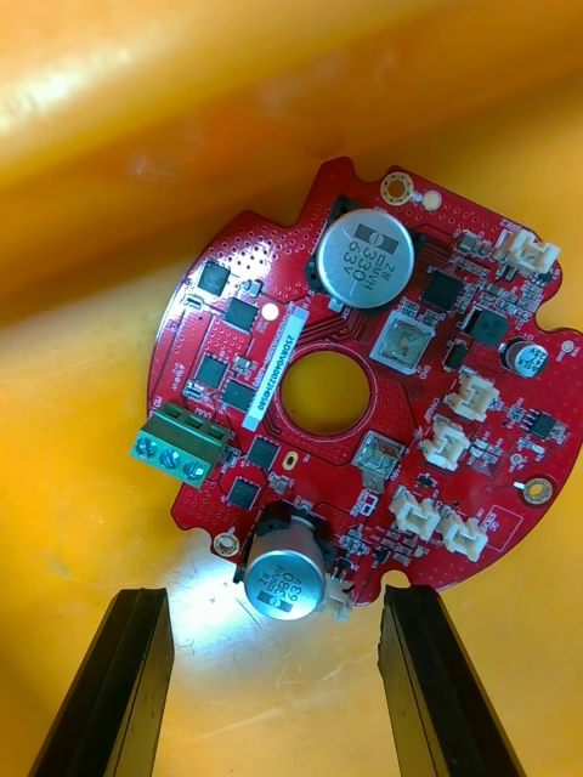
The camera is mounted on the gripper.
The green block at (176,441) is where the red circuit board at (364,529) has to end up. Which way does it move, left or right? left
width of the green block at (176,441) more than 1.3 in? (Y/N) N
